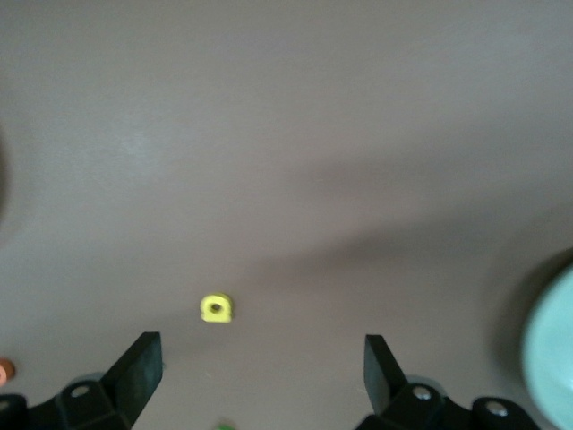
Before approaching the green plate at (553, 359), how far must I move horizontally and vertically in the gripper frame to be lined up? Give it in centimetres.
Move 25.0 centimetres to the right and 8.5 centimetres down.
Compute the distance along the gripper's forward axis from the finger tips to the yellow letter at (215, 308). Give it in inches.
About 5.8 inches, forward only.
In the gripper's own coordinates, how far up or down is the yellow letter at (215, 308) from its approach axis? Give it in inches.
Shift 1.6 inches down.
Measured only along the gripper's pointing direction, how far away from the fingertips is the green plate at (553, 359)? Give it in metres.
About 0.134 metres.
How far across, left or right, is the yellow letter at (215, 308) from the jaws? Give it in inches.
2.1 inches to the left, roughly.
